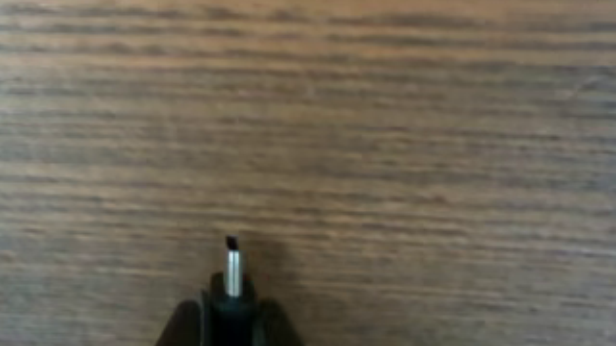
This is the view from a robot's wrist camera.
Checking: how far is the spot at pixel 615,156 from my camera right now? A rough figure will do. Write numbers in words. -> one hundred two millimetres
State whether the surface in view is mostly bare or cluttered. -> Mostly bare
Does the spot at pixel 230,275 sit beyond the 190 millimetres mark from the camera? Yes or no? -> no
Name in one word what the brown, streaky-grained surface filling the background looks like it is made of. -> Wood
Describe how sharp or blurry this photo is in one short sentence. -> The photo is blurry, with little fine detail.
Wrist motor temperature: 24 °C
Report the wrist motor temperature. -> 24 °C
